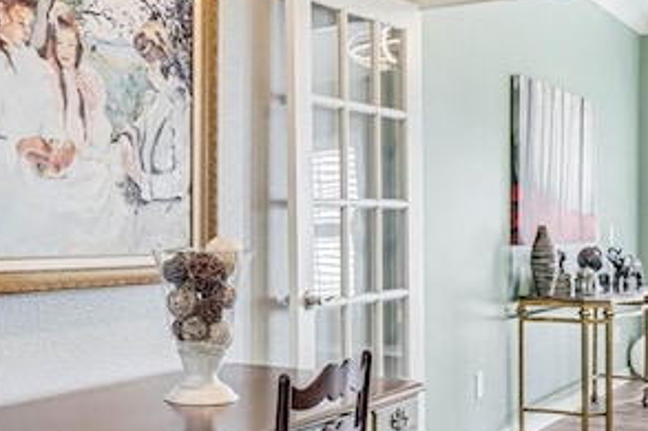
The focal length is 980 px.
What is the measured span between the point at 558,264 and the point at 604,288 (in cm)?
52

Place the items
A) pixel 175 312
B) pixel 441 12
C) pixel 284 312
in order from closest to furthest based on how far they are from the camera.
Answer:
pixel 175 312 < pixel 284 312 < pixel 441 12

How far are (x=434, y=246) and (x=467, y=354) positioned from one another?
63cm

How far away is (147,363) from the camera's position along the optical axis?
2572 mm

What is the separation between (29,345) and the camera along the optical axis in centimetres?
220

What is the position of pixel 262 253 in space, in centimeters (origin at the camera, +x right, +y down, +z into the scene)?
(-20, 12, 305)

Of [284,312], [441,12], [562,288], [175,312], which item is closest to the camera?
[175,312]

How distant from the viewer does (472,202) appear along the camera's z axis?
4.82 m

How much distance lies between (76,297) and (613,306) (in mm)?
3709

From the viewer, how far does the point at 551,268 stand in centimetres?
534

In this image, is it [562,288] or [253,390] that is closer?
[253,390]

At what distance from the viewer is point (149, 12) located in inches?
98.7

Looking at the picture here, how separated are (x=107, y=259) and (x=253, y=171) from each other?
2.44 feet

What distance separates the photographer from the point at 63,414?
199cm

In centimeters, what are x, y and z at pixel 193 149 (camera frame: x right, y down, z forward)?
(-36, -18, 266)

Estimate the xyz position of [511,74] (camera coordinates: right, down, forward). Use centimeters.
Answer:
(99, -75, 529)

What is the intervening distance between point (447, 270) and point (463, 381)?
54 centimetres

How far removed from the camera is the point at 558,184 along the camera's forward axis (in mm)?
5833

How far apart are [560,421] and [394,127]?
2860 millimetres

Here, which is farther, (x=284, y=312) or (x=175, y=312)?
(x=284, y=312)

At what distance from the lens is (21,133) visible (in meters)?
2.13

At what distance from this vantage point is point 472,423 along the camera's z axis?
4731 millimetres

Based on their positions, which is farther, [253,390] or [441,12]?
[441,12]
